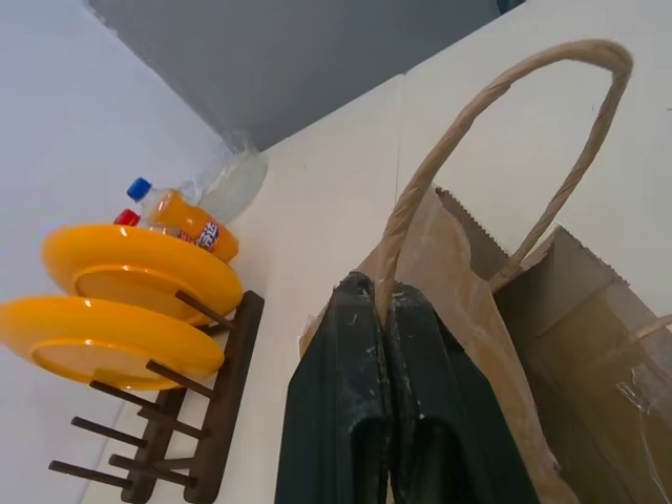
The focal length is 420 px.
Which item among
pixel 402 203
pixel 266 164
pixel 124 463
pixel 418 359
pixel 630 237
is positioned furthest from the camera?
pixel 266 164

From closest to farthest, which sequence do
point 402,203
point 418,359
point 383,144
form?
point 418,359, point 402,203, point 383,144

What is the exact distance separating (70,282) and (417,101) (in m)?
0.428

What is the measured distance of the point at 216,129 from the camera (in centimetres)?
79.3

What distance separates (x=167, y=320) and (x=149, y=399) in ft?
0.606

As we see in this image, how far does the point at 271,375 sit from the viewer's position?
39.1cm

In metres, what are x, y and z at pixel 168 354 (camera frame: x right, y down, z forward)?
(-0.136, 0.080, 0.338)

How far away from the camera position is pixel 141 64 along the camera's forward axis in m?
0.717

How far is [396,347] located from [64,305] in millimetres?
312

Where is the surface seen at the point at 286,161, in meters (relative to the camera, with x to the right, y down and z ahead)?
(-0.077, -0.149, 0.651)

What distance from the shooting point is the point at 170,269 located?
0.367 meters

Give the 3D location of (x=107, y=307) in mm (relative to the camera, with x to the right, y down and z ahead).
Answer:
(-168, 38, 305)

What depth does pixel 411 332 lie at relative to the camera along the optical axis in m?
0.070

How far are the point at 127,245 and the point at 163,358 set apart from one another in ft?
0.330

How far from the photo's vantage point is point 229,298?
1.375ft

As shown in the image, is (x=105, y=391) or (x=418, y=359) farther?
(x=105, y=391)

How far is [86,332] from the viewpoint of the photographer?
0.306 metres

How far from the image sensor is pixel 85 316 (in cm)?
30.2

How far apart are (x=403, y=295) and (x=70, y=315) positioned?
0.997ft

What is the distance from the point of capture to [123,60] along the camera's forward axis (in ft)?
2.282

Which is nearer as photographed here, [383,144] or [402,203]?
[402,203]

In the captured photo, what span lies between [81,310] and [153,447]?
0.184m

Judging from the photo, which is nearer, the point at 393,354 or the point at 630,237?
the point at 393,354
